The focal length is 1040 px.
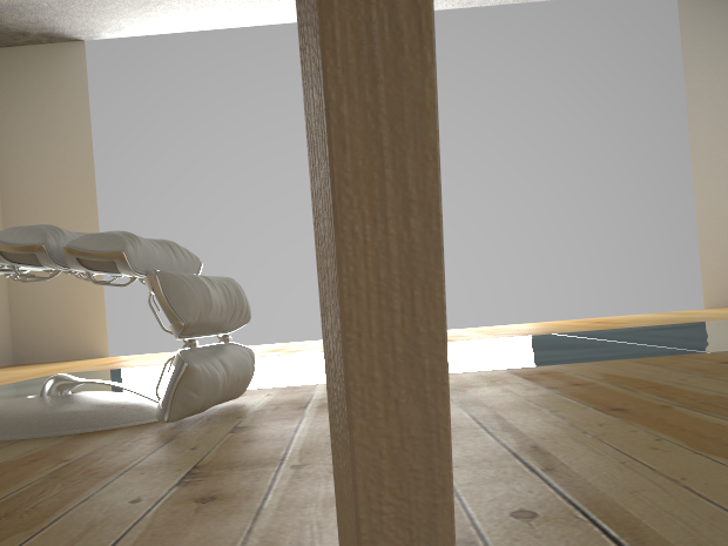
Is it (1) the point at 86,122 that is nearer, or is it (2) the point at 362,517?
(2) the point at 362,517

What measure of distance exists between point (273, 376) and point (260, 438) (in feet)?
5.89

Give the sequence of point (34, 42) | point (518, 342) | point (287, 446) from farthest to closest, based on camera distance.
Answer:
point (34, 42)
point (518, 342)
point (287, 446)

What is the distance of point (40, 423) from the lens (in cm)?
203

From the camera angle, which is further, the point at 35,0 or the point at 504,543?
the point at 35,0

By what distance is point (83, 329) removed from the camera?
7.94 meters

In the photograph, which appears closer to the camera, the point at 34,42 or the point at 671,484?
the point at 671,484

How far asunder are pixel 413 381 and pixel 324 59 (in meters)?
0.09

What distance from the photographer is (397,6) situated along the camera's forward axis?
285mm

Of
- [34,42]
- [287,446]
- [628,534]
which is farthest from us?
[34,42]

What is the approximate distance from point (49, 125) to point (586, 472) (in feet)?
24.6

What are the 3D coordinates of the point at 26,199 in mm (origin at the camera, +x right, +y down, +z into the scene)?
(-2600, -569, 7973)

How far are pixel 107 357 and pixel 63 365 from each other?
1.24m

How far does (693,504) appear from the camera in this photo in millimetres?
918

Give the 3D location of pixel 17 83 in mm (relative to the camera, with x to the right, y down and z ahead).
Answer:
(-2679, -1458, 8009)

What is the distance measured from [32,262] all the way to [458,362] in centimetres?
172

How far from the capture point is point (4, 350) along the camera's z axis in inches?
305

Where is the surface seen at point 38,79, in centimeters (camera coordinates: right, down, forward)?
(-252, -149, 801)

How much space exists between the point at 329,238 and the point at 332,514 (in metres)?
0.74

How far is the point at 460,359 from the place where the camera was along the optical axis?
3.56 meters

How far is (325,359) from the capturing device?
12.6 inches

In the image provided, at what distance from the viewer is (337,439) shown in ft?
1.02

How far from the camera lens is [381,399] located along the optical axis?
0.29 m
